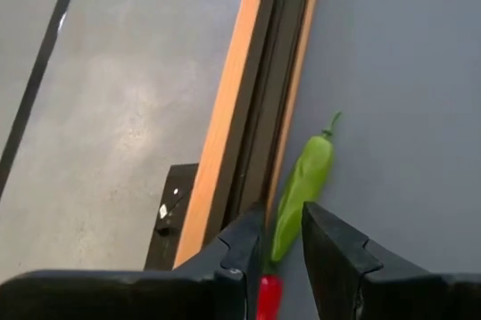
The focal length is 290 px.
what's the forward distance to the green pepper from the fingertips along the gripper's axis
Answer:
1.7 cm
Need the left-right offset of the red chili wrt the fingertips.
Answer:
Left by 0.5 cm
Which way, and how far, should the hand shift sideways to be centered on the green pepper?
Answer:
Right by 1.2 cm
